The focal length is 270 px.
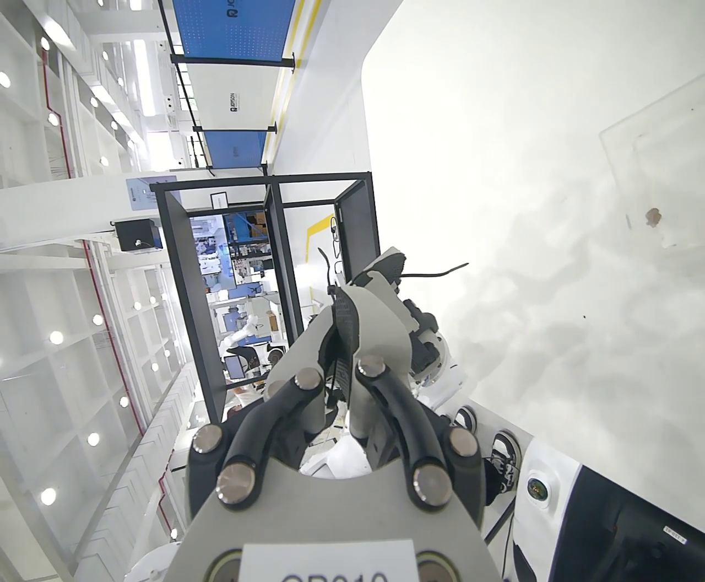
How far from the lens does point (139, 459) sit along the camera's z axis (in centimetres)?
347.7

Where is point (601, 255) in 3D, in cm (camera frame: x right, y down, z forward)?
(22.0, -2.9, 21.1)

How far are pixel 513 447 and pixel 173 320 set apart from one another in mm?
5538

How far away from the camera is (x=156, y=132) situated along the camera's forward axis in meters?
4.177

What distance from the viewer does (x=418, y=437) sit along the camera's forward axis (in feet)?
0.215

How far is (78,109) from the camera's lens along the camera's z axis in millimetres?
3200

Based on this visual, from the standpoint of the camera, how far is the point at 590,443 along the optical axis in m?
0.241

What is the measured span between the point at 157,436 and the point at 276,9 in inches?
211.17

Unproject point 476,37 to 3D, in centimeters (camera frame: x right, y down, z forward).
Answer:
(14.9, -28.3, 27.0)

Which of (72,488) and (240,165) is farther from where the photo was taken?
(240,165)

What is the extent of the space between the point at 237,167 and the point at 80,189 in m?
2.052

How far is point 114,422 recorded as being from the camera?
3.668m

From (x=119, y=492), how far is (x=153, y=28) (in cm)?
601.9

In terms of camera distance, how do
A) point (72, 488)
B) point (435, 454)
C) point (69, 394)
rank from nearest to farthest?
point (435, 454), point (72, 488), point (69, 394)

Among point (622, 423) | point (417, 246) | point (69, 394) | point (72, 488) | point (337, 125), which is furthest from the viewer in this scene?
point (69, 394)

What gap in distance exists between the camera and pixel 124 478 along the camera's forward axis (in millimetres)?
3255

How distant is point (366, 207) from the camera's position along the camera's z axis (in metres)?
1.031

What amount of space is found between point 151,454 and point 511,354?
16.663ft

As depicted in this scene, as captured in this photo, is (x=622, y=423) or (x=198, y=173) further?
(x=198, y=173)

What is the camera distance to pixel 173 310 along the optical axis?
4.896 meters

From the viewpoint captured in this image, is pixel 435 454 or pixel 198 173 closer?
pixel 435 454

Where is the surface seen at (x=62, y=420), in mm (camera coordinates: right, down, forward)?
(-3277, 1524, 2825)

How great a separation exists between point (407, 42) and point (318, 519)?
0.542m
